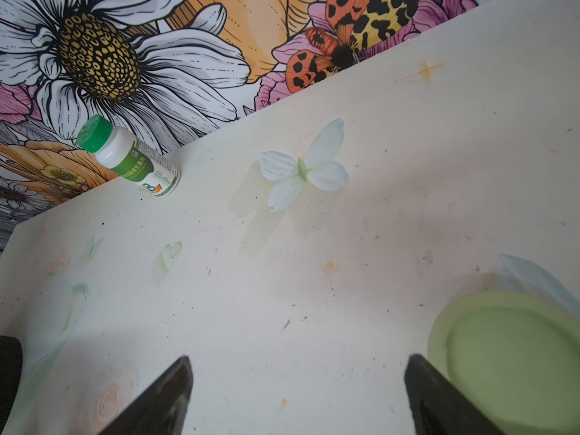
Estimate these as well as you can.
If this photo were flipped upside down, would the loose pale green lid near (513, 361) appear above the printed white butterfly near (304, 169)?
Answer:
Yes
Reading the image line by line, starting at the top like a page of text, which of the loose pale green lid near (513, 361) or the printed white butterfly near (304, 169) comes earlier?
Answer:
The printed white butterfly
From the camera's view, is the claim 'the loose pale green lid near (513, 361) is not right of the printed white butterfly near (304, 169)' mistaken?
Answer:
Yes
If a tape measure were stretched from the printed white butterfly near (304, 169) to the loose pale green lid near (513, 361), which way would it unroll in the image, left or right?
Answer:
Right
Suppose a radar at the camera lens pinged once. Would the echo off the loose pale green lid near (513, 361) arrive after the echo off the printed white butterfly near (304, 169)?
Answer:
No
